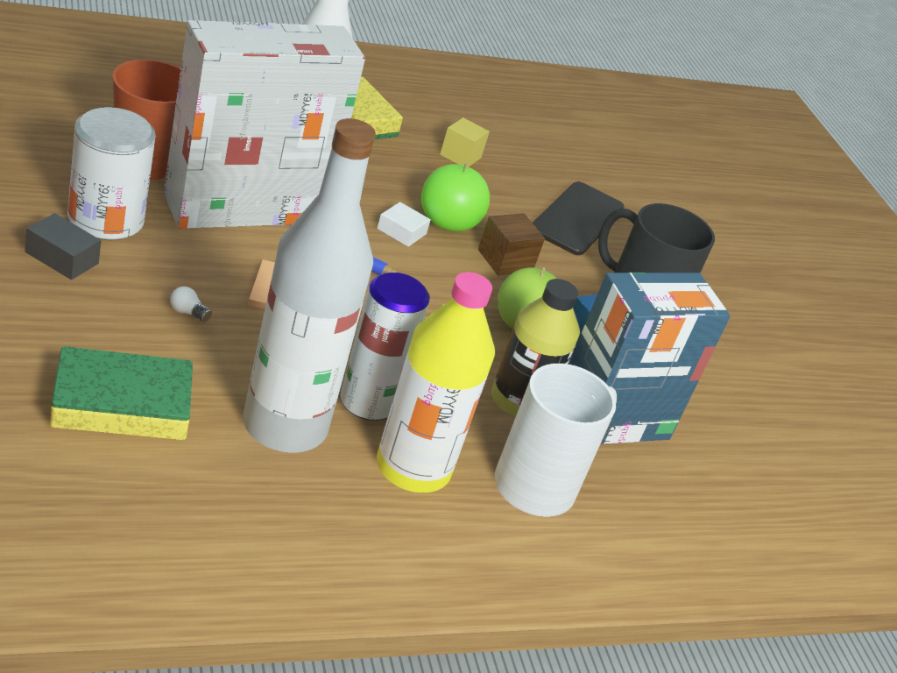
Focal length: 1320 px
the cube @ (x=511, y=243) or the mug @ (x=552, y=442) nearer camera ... mug
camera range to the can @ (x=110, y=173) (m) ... 1.23
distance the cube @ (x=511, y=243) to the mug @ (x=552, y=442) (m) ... 0.35
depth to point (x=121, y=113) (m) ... 1.26
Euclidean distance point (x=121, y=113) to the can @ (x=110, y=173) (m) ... 0.07
